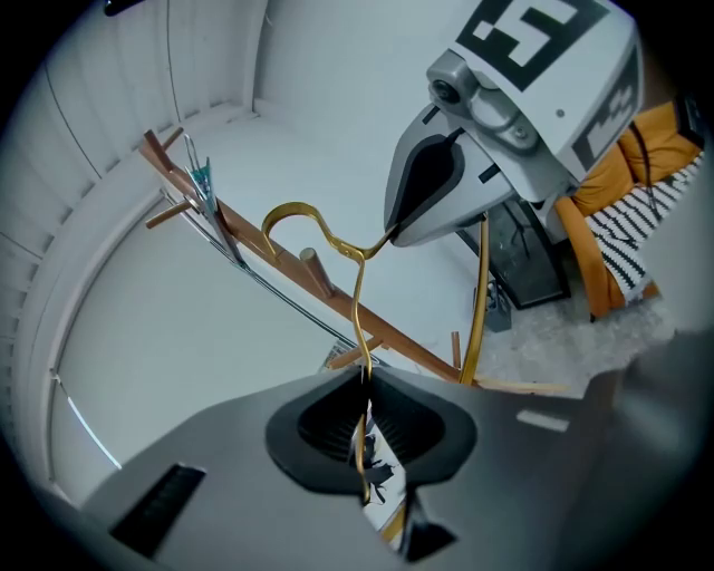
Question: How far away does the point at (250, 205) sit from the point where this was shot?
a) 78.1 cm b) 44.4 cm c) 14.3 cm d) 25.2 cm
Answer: a)

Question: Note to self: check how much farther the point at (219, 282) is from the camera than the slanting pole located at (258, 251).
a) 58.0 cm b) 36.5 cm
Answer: a)

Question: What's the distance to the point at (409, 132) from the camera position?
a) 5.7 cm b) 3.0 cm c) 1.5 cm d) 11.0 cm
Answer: d)

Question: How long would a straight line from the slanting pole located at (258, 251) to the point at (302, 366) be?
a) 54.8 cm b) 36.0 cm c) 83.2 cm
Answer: c)

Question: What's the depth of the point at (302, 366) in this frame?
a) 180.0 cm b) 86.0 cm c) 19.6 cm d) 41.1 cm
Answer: b)

